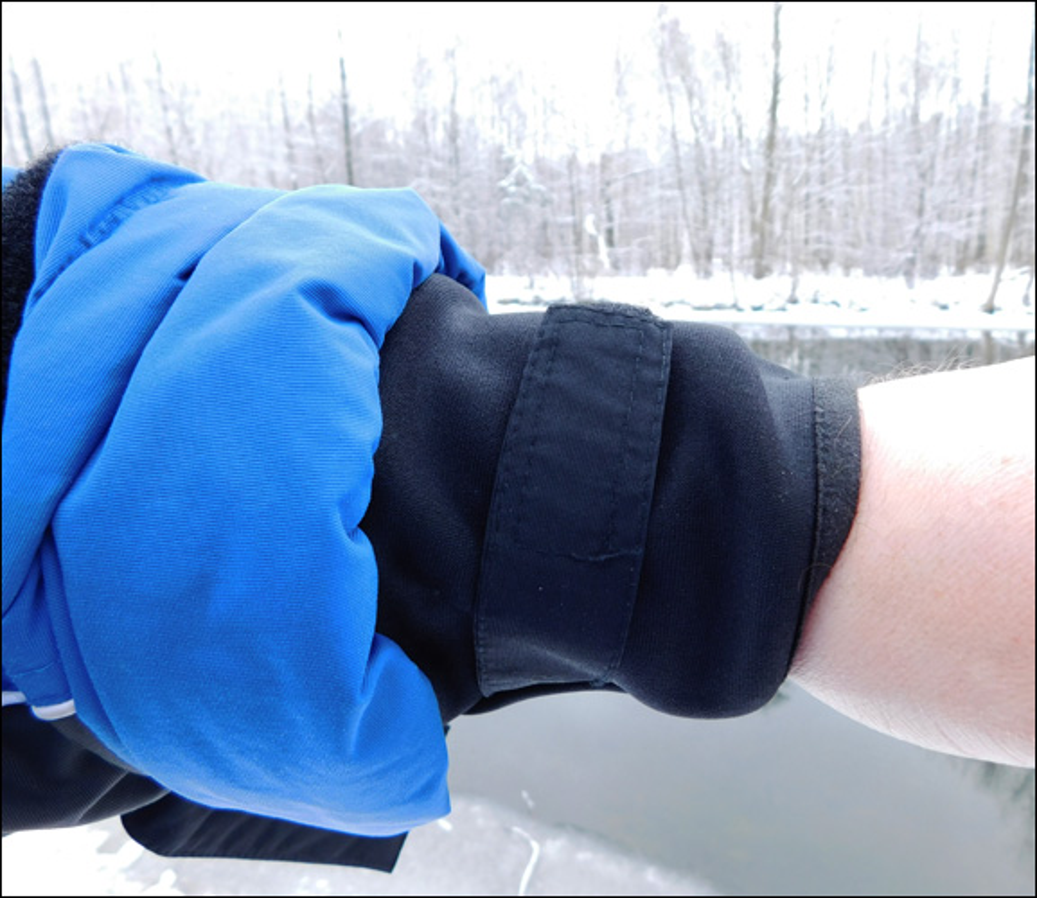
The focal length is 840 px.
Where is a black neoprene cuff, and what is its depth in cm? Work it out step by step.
Pixel: (601, 503)
Endpoints: (378, 467), (842, 543)
Apparent size = sqrt((842 - 378)**2 + (543 - 467)**2) = 470 px
Physical size ~ 10.0 cm
Distance from the camera = focal length * physical size / apparent size = 840 * 10.0 / 470 = 17.9 cm
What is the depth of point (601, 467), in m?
0.177
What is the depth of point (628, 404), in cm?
18.2
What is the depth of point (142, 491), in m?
0.153
